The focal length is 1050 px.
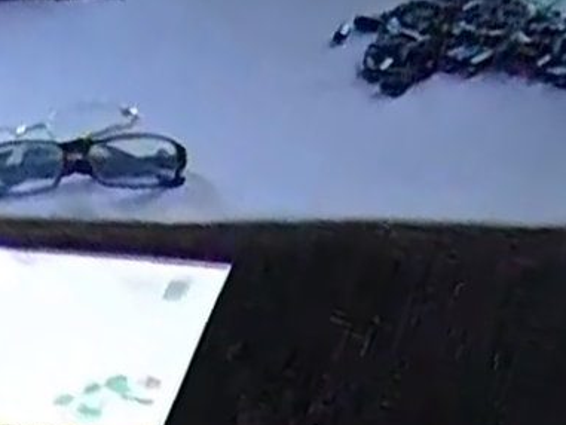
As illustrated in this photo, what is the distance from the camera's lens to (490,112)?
764 millimetres

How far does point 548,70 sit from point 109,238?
340 mm

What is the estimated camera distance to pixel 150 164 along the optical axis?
0.64 m

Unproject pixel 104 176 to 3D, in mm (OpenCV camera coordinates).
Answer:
(-110, -23, 641)

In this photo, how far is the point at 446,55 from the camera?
0.76 metres

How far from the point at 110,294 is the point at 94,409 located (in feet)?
0.31

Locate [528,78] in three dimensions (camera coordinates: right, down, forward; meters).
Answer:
(0.170, -0.094, 0.752)

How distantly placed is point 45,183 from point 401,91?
0.27 m

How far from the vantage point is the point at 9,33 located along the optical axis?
890 mm

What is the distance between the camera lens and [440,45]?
0.76m

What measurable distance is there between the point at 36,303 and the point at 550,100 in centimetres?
39.1

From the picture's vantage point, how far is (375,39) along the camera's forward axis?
792 mm

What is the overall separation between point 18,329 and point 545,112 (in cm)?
41.1

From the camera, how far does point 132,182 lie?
637mm

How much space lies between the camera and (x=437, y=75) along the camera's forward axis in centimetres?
75.0

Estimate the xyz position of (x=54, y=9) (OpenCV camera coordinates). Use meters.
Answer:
(-0.201, -0.178, 0.912)

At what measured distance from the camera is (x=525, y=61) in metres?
0.76

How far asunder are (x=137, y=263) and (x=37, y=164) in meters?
0.11
